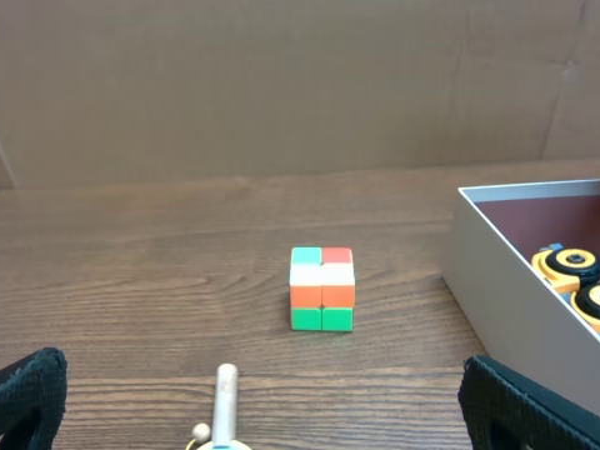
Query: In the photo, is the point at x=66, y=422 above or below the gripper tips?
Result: below
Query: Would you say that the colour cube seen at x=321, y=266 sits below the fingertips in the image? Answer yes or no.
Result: no
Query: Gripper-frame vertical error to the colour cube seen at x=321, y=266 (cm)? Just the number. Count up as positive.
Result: -9.7
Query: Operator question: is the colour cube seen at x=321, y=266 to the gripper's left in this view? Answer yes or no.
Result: no
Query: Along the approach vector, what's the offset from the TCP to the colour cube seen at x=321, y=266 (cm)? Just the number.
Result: 20.3
